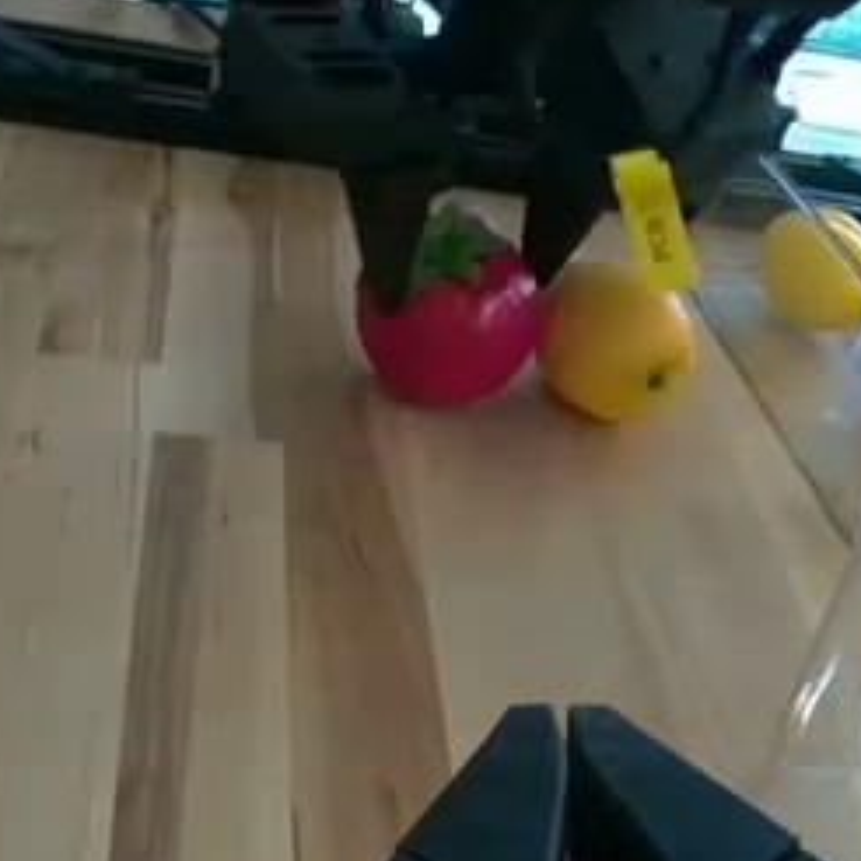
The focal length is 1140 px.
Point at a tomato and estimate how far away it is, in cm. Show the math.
Location: (456, 341)
Opposite edges: (379, 382), (516, 258)
Apparent span = sqrt((516 - 379)^2 + (382 - 258)^2) = 185 px
True span: about 6.7 cm
Distance = focal length * true span / apparent span = 1140 * 6.7 / 185 = 41.3 cm
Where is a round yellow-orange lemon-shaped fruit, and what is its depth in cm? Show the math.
Location: (617, 358)
Opposite edges: (553, 304), (678, 388)
Apparent span = sqrt((678 - 553)^2 + (388 - 304)^2) = 151 px
True span: about 5.6 cm
Distance = focal length * true span / apparent span = 1140 * 5.6 / 151 = 42.3 cm
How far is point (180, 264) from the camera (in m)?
0.47
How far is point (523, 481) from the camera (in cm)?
41.5
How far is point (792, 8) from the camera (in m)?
0.25
